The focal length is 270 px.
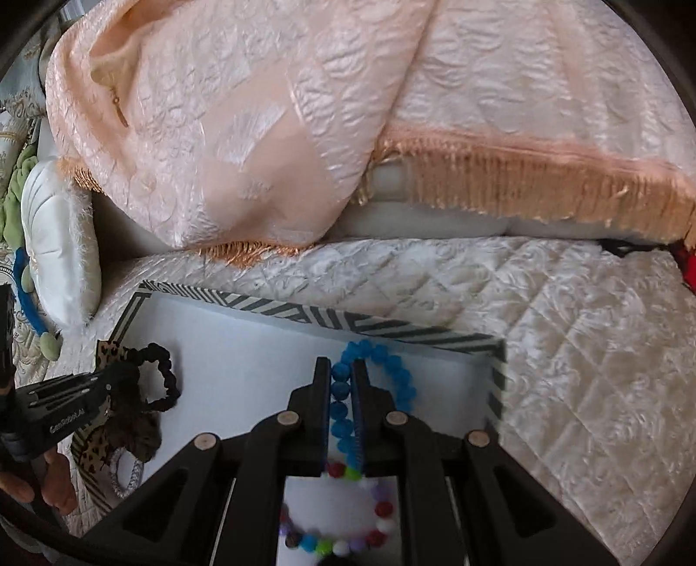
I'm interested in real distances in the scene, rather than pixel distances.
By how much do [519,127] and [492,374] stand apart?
13.3cm

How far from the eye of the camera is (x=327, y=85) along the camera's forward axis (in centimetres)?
10.6

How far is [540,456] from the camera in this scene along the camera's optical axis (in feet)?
0.300

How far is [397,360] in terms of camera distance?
14.3cm

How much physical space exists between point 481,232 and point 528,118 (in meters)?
0.101

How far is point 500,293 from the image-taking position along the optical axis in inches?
6.07

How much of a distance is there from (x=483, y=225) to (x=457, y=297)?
0.063 m

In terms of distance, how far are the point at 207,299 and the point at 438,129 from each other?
208mm

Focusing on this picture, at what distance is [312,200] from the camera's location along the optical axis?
0.170 meters

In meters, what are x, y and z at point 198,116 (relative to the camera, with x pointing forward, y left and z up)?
(0.159, 0.113, 0.148)

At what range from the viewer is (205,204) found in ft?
0.590

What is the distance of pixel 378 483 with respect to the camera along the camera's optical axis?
0.362 ft

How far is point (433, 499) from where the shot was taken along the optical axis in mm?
44

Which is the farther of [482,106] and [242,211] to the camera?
[242,211]

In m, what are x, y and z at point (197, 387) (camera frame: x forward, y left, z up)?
(0.180, 0.109, -0.070)

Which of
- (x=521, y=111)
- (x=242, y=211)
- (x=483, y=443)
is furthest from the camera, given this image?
(x=242, y=211)

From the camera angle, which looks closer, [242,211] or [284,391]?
[284,391]
